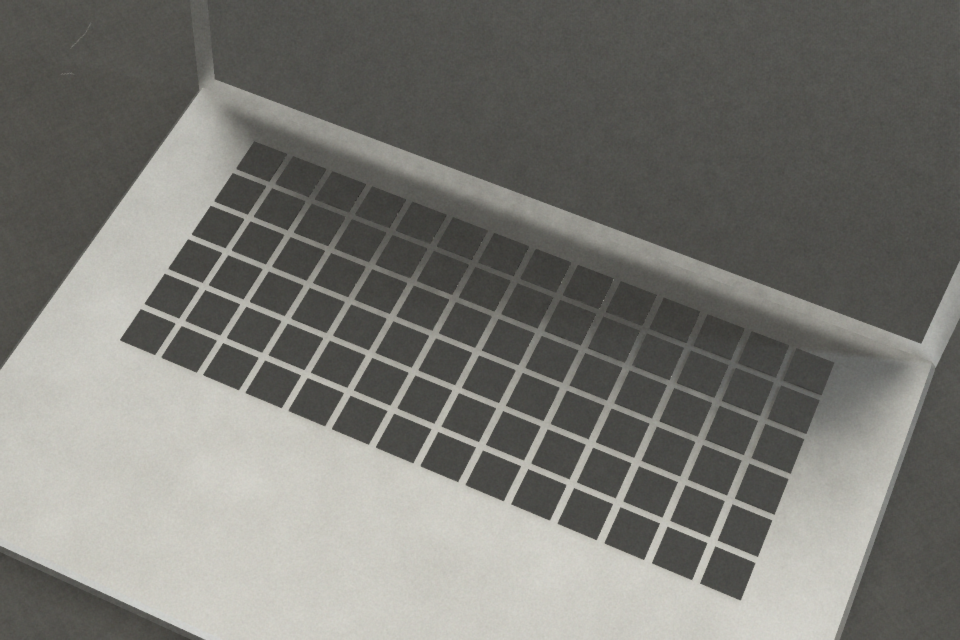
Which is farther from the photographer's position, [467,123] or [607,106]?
[467,123]

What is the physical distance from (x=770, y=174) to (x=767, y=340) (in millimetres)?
75

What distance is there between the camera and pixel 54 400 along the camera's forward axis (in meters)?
0.628

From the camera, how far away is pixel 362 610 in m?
0.584

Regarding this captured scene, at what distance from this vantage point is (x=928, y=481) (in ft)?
2.063

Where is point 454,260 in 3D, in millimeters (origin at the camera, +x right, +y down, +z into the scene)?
(-11, -25, 665)

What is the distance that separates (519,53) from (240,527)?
20.8 centimetres

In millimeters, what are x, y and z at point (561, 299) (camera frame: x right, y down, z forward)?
(33, -8, 657)

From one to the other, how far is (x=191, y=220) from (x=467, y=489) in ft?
0.558

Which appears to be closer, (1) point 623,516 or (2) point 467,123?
(1) point 623,516

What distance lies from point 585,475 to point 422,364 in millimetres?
80

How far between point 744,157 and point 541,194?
0.098 m

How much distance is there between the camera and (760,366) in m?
0.640

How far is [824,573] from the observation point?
595 millimetres

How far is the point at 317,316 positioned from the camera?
0.650 meters

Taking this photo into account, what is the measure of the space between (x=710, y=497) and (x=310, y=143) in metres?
0.233

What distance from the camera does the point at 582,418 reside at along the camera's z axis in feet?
2.056

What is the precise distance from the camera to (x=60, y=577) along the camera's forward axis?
0.597m

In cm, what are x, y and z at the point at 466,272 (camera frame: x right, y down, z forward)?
(-0.6, -2.0, 66.3)

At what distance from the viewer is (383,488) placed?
2.002 ft
